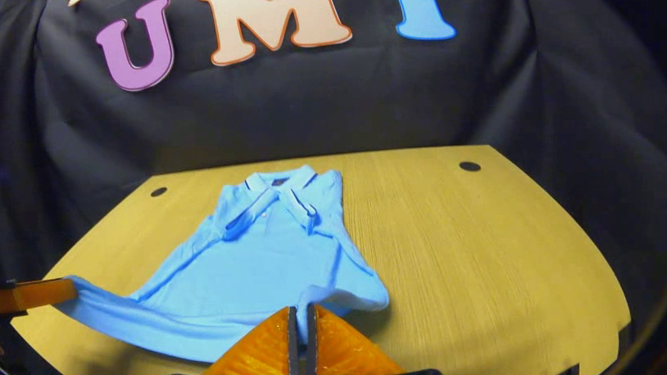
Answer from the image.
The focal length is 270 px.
<question>So how far is the light blue polo shirt at (259, 265) from the wooden table at (496, 257)? Report lengths in cm. Round it. Leave out the unit.</question>
<answer>36</answer>
<question>Compute the norm of the vector from pixel (425, 57) to pixel (380, 340). Report lengths in cm. Round it. Leave out the unit.</question>
<answer>69</answer>
<question>how far is it pixel (505, 199) to pixel (341, 223)
Report lengths in cm. Round it. Leave out the unit.</question>
<answer>34</answer>
<question>Give the range difference of pixel (167, 130) relative to the light blue polo shirt at (259, 265). Report lengths in cm. Round it. Leave out the unit.</question>
<answer>27</answer>
<question>Estimate the distance from the camera to the wooden table at (496, 257). Report lengths in cm. Round it. Leave out the unit.</question>
<answer>32</answer>
<question>From where this photo was taken, how far away is pixel (341, 223)? Report lengths in cm. Round it. Leave out the unit.</question>
<answer>43</answer>
